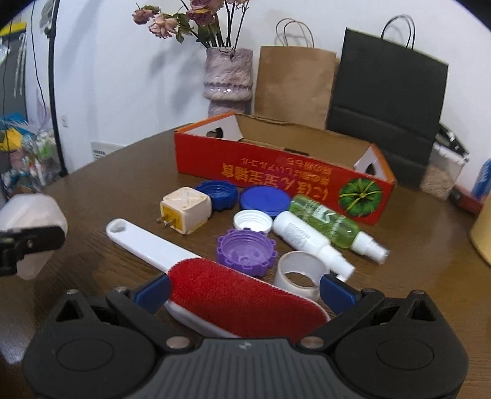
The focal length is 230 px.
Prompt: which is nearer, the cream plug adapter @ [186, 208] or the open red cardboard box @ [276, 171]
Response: the cream plug adapter

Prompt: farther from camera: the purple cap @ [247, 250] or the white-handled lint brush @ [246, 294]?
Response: the purple cap

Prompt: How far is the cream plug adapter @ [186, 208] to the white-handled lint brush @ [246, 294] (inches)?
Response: approx. 4.6 in

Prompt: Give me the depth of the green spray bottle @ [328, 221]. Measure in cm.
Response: approx. 24.2 cm

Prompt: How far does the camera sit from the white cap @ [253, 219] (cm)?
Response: approx. 24.9 cm

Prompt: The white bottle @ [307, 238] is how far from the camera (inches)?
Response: approx. 8.6 in

